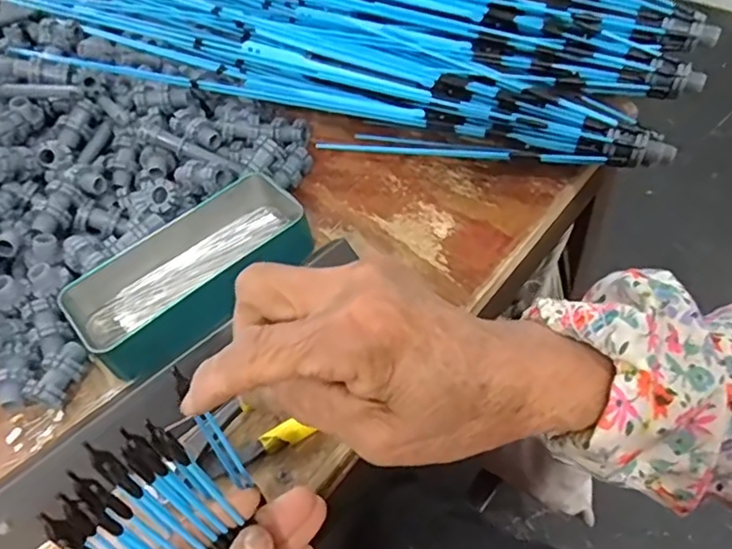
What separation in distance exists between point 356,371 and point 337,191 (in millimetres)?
275

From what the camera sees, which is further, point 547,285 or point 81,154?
point 547,285

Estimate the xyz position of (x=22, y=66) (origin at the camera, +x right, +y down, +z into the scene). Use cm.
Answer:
(-26.1, -15.9, 46.6)

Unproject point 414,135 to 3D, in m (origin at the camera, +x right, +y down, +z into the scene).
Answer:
(0.037, -0.105, 0.438)

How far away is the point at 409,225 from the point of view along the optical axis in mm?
414

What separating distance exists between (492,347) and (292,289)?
7.5 cm

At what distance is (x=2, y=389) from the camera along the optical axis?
0.355m

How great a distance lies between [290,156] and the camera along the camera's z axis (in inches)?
17.54

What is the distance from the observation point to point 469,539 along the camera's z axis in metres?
0.407

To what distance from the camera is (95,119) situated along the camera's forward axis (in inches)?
18.26

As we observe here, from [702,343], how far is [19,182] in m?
0.441

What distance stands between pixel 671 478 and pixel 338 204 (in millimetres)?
284

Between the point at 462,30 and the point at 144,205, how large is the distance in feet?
0.867

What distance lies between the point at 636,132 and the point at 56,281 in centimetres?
38.9

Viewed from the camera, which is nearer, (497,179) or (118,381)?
(118,381)

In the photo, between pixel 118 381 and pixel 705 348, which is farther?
pixel 118 381

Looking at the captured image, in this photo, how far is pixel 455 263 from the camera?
0.388m

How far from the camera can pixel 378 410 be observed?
0.198 meters

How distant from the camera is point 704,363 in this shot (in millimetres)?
230

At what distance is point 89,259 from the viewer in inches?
15.22

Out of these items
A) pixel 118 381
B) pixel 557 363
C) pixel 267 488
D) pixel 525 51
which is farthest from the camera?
pixel 525 51

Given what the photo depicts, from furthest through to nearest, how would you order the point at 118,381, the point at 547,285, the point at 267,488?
the point at 547,285, the point at 118,381, the point at 267,488

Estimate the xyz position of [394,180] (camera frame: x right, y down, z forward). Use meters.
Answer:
(0.022, -0.072, 0.445)
